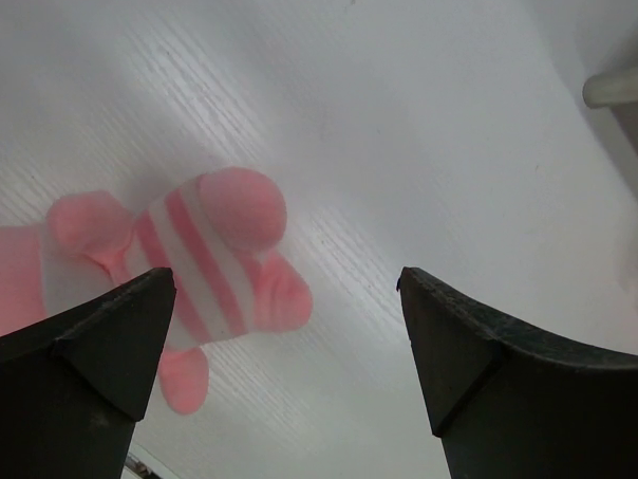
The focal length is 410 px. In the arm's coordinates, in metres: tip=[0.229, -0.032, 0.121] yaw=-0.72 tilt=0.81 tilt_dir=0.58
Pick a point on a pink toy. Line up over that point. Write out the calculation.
Pink toy: pixel (213, 231)
Spot straight below the gripper: (257, 248)
Gap right in the picture ≈ -0.022 m
Gap up in the picture ≈ 0.010 m
Picture right, in the arm's axes = (cos(yaw), sin(yaw)) = (cos(-0.72), sin(-0.72)) = (0.752, -0.659)
Picture up, in the arm's axes = (-sin(yaw), cos(yaw)) = (0.659, 0.752)
Move = gap right × picture right + gap up × picture up = -0.022 × (0.752, -0.659) + 0.010 × (0.659, 0.752) = (-0.010, 0.022) m
Target = tip + move = (0.229, -0.032) + (-0.010, 0.022) = (0.219, -0.010) m
Distance to move = √((-0.010)² + 0.022²) = 0.024 m
Lined up to begin with (within 0.02 m)? 0.024 ≥ 0.02, so no
